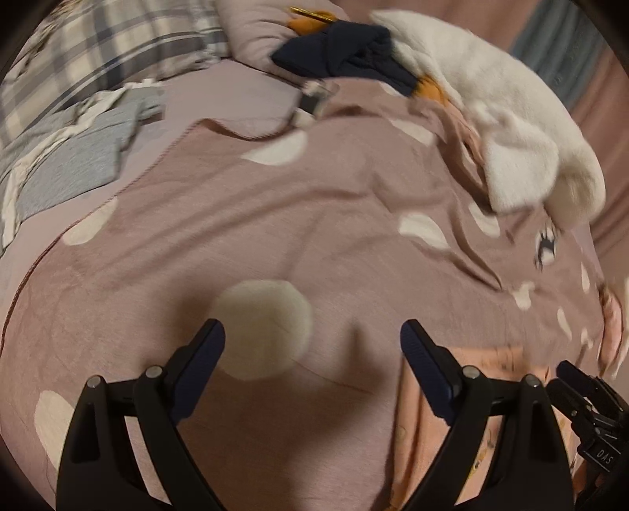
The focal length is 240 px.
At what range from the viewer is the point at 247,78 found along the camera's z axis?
335mm

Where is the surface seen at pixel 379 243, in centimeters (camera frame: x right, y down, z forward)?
(5.5, -1.1, 20.2)

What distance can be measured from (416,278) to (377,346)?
0.075 m

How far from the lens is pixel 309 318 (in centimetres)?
15.4

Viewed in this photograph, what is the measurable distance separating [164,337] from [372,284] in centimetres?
15.1

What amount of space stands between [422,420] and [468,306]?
0.126 meters

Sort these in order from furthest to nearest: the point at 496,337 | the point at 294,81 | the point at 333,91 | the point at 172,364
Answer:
the point at 294,81, the point at 333,91, the point at 496,337, the point at 172,364

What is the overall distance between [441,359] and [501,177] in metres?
0.341

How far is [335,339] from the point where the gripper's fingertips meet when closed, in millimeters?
31

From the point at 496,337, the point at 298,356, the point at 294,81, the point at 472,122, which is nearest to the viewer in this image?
the point at 298,356

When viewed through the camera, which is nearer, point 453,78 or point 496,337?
point 496,337

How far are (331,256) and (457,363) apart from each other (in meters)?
0.123

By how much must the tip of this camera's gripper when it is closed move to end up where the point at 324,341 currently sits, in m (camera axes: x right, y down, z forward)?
(0.006, 0.020, 0.018)

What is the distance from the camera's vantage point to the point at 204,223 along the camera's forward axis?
0.158m

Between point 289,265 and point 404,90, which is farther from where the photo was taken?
point 404,90

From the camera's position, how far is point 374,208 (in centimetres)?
22.3

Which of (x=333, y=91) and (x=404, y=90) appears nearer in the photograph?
(x=333, y=91)

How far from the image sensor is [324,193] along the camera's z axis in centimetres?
20.4

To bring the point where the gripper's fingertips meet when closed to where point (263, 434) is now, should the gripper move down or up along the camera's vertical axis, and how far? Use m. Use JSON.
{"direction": "down", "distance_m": 0.067}

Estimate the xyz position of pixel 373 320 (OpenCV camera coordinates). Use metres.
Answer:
(0.041, 0.046, 0.165)

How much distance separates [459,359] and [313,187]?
195 millimetres

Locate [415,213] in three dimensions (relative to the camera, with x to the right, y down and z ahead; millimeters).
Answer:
(106, -46, 237)

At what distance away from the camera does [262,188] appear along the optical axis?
0.597 feet

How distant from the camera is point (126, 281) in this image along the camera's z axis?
0.412 feet

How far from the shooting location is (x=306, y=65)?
302 millimetres

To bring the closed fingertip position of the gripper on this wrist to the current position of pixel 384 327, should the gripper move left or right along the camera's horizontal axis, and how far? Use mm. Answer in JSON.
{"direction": "right", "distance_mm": 50}

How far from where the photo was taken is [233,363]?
126 mm
